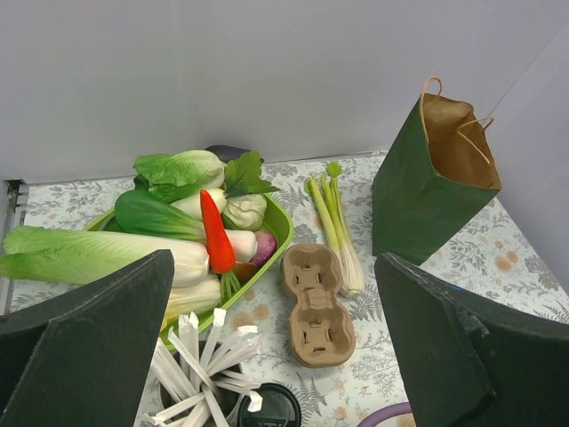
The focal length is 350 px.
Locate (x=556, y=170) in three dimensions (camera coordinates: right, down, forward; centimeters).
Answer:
(65.1, -10.8, 80.4)

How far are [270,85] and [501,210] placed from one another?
67.3 centimetres

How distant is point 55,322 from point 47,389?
1.3 cm

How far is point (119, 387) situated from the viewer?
101 mm

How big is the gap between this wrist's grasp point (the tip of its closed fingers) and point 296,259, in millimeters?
516

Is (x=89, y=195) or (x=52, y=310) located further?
(x=89, y=195)

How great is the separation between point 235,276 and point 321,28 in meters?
0.471

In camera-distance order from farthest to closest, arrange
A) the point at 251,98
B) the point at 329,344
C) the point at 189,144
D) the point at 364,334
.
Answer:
the point at 189,144
the point at 251,98
the point at 364,334
the point at 329,344

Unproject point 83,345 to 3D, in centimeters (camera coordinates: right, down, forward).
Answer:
(-4.6, 3.0, 8.2)

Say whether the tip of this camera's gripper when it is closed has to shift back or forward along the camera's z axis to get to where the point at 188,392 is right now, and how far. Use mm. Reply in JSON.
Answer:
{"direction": "forward", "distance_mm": 307}

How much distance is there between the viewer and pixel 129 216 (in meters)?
0.551

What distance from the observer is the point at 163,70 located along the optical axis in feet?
2.023

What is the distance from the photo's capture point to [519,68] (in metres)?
0.843

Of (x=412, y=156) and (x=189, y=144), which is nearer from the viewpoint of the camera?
(x=412, y=156)

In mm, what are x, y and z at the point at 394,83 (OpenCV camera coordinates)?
(262, -300, 779)

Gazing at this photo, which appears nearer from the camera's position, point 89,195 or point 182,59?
point 182,59

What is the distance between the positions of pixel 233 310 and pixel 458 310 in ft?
1.935

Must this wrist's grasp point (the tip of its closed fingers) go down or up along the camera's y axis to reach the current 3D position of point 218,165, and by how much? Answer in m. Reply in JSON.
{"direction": "up", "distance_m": 0.116}

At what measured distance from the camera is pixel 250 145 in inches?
32.17

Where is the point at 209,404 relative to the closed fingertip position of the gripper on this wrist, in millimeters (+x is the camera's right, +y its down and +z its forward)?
(-85, 220, 290)

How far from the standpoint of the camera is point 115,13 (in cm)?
52.6

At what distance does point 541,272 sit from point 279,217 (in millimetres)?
632

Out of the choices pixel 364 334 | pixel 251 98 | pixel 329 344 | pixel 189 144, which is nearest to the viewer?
pixel 329 344

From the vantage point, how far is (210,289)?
1.890 feet

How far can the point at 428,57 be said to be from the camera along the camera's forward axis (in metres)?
0.746

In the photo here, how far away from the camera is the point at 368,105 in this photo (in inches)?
32.06

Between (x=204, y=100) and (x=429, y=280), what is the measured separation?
2.166 ft
